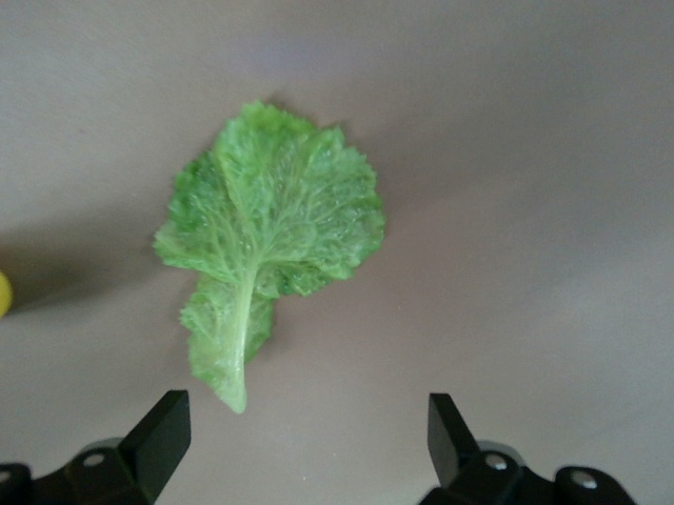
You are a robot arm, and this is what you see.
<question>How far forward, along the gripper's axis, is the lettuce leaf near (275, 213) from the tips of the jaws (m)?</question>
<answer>0.061</answer>
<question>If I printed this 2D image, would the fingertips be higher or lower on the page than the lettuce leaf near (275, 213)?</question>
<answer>lower</answer>
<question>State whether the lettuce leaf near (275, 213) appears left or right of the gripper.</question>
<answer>left</answer>
